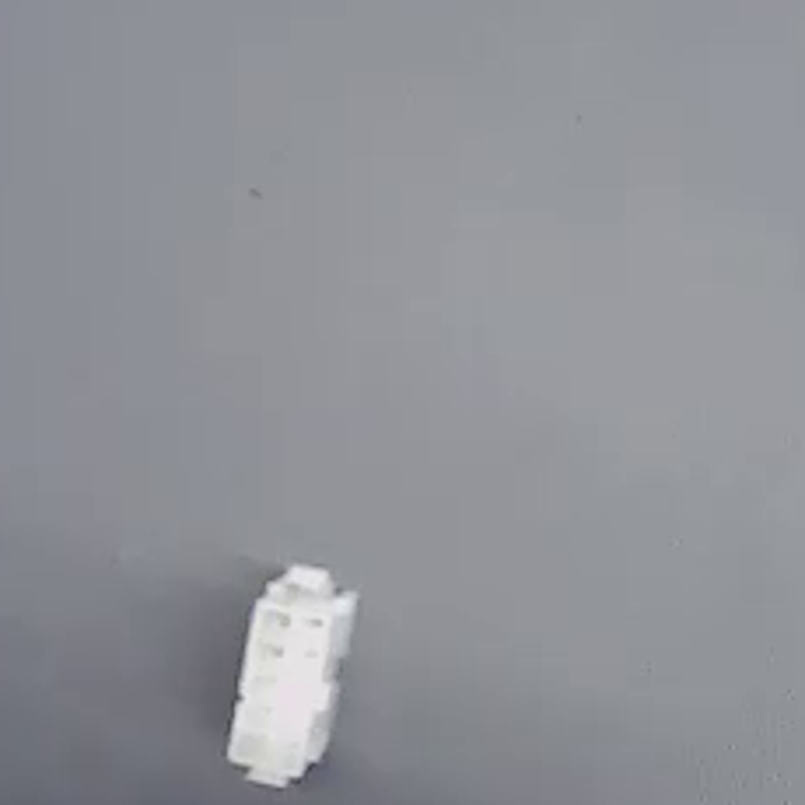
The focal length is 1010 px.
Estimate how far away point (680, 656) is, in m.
0.143
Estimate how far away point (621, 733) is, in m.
0.142
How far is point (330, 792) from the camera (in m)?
0.144
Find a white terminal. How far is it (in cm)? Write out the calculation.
Position in the image: (306, 617)
Edge pixels: (243, 666), (336, 686)
Size in the image = sqrt((336 - 243)^2 + (686 - 666)^2) = 95 px
True size ≈ 1.2 cm
Depth = focal length * true size / size in the image = 1010 * 1.2 / 95 = 12.8 cm
